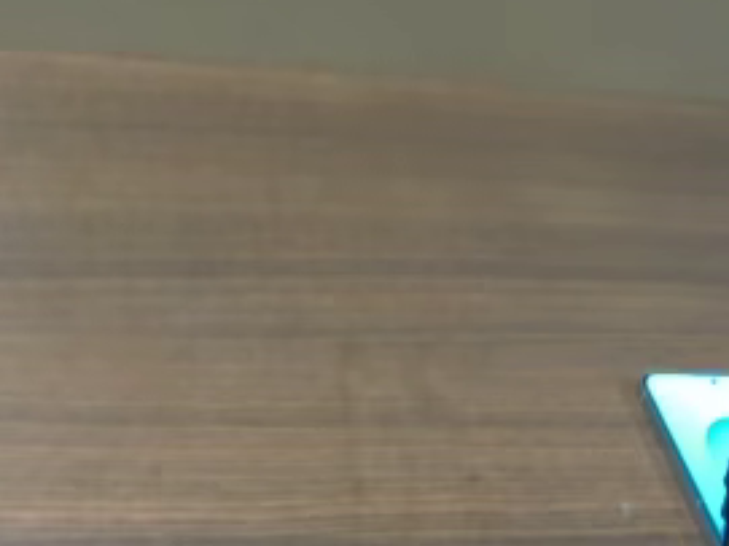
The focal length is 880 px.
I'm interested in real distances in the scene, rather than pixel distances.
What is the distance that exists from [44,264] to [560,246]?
27.5 centimetres

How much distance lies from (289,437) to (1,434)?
110mm

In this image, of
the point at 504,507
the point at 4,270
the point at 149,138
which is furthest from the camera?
the point at 149,138

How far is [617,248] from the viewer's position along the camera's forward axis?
499mm

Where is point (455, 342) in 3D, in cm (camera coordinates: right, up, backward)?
(4.2, -3.2, -41.5)

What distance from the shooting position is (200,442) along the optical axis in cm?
34.5

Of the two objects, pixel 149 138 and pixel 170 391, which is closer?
pixel 170 391

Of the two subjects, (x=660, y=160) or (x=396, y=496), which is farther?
(x=660, y=160)

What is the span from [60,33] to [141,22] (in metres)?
0.056

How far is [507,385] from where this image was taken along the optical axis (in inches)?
15.64

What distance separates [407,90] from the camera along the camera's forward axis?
623 millimetres

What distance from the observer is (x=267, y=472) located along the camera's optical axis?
1.111 feet

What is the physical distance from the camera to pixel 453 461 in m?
0.358

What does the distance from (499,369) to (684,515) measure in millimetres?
96

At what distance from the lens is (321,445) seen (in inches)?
13.92

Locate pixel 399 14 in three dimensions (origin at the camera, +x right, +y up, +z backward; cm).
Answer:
(2.4, 18.4, -61.0)

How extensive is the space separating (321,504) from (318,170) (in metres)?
0.237

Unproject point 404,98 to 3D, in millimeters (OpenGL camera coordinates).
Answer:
(28, 124, -610)

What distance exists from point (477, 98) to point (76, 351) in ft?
1.194

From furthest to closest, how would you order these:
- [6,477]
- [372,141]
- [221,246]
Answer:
[372,141]
[221,246]
[6,477]

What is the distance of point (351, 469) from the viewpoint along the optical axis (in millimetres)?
346

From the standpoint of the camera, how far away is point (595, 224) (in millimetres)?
517

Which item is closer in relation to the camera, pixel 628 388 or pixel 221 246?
pixel 628 388
